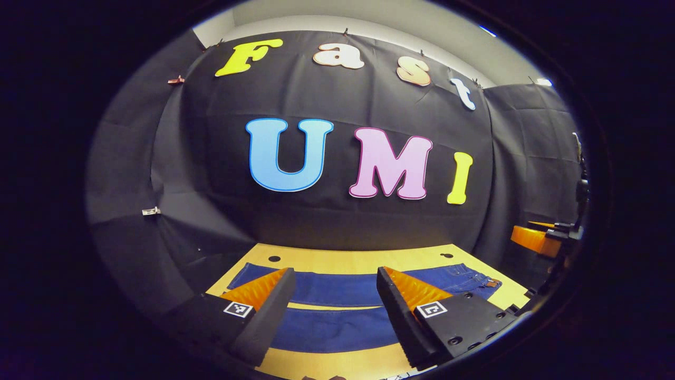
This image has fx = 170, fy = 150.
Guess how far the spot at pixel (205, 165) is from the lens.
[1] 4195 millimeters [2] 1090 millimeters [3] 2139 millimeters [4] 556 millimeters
4

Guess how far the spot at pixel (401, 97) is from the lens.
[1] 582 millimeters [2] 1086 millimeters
1

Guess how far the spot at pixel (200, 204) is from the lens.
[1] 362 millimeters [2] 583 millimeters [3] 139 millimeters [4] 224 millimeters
2

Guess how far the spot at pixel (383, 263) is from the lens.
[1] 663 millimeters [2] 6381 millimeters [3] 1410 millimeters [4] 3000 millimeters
1

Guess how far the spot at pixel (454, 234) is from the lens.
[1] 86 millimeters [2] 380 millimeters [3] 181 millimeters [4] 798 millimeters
4

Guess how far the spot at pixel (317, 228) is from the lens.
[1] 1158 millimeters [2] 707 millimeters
2

